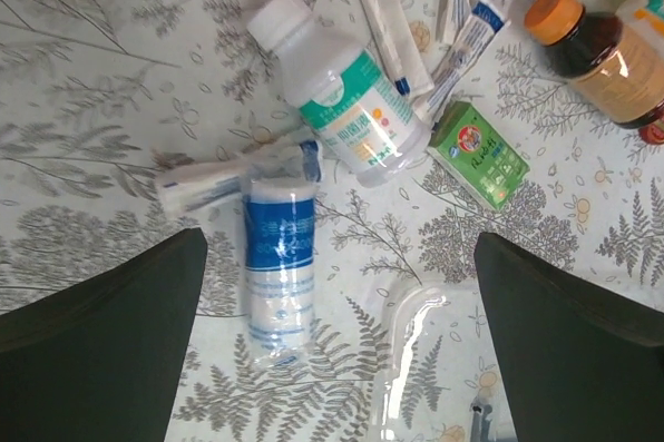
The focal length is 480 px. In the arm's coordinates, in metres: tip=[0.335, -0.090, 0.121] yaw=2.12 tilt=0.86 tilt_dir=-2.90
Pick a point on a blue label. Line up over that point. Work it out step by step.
Blue label: pixel (279, 223)
Where the gripper would land: (288, 210)
Offset right in the image ~ -0.005 m
Offset up in the image ~ -0.005 m
Image right, in the arm's axes = (cos(yaw), sin(yaw)) = (cos(2.12), sin(2.12)) = (-0.522, 0.853)
Image up, in the arm's axes = (-sin(yaw), cos(yaw)) = (-0.853, -0.522)
Move = offset right * image right + offset up * image up = -0.005 * (-0.522, 0.853) + (-0.005) * (-0.853, -0.522) = (0.007, -0.002) m
Target = tip + move = (0.335, -0.090) + (0.007, -0.002) = (0.342, -0.092) m
Length of the move = sqrt(0.007**2 + (-0.002)**2) = 0.007 m
Lined up to begin with (within 0.02 m)? 0.007 < 0.02, so yes
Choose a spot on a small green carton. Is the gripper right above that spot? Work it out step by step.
Small green carton: pixel (469, 148)
Where the gripper would land: (288, 210)
Offset right in the image ~ 0.106 m
Offset up in the image ~ 0.030 m
Image right, in the arm's axes = (cos(yaw), sin(yaw)) = (cos(2.12), sin(2.12)) = (-0.522, 0.853)
Image up, in the arm's axes = (-sin(yaw), cos(yaw)) = (-0.853, -0.522)
Move = offset right * image right + offset up * image up = 0.106 * (-0.522, 0.853) + 0.030 * (-0.853, -0.522) = (-0.081, 0.075) m
Target = tip + move = (0.335, -0.090) + (-0.081, 0.075) = (0.254, -0.015) m
Length of the move = sqrt((-0.081)**2 + 0.075**2) = 0.110 m
Lined up (within 0.02 m)? 0.110 >= 0.02, so no
